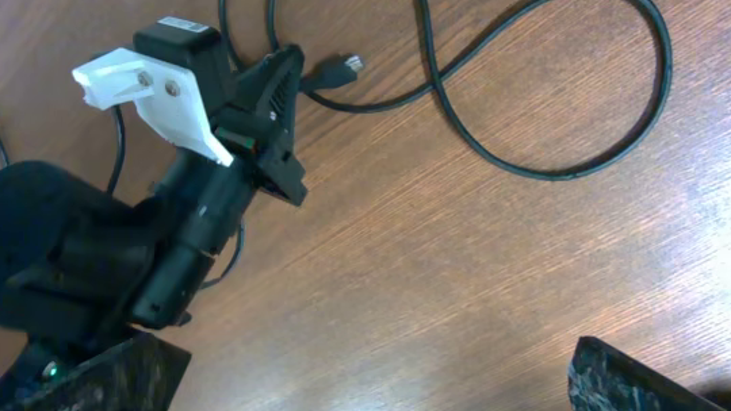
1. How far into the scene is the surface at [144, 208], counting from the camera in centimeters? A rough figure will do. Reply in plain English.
The depth is 24cm.
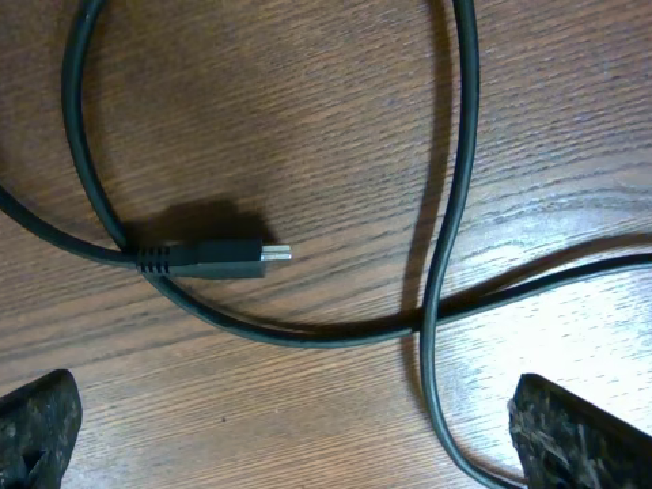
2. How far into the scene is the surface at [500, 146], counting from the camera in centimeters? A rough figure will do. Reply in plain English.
The depth is 16cm.
